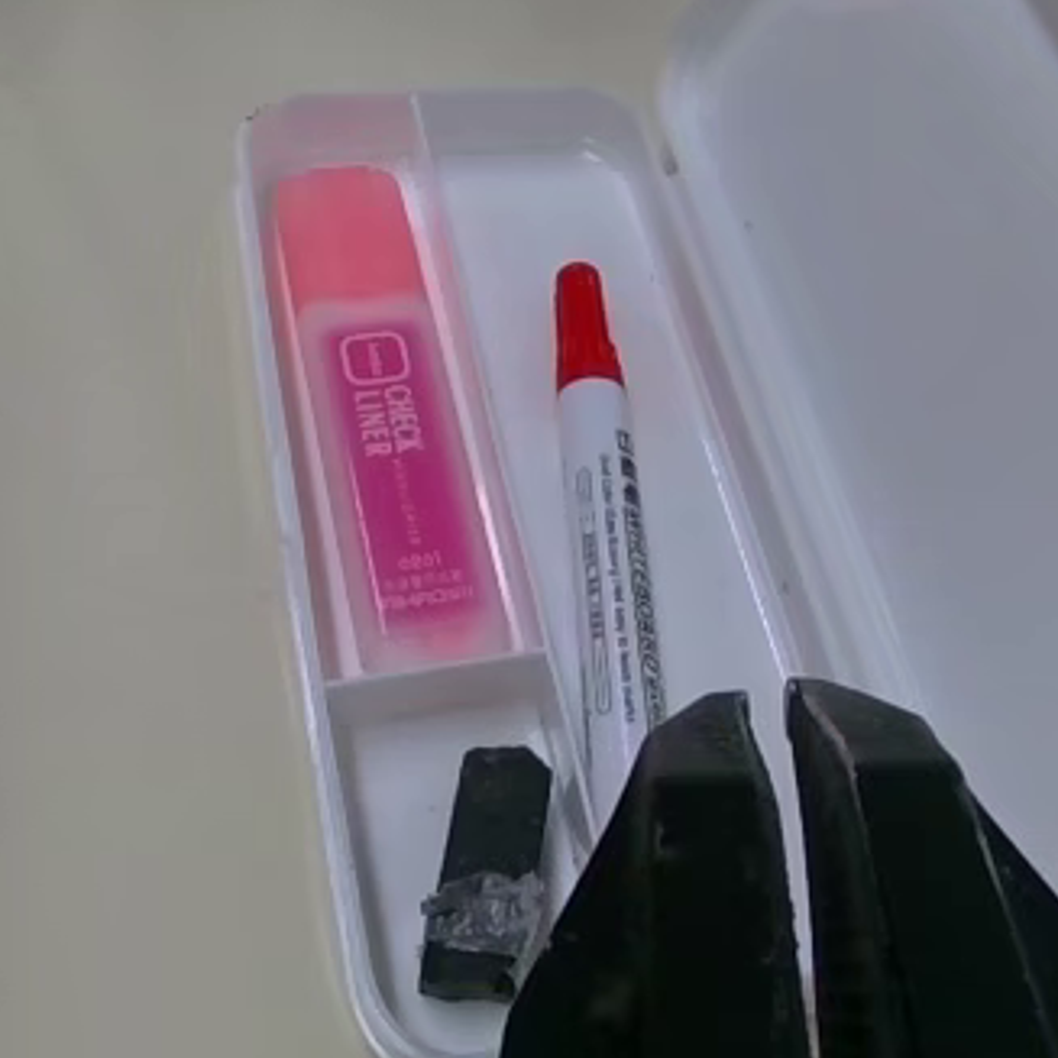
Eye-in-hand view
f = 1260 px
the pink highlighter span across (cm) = 2.8
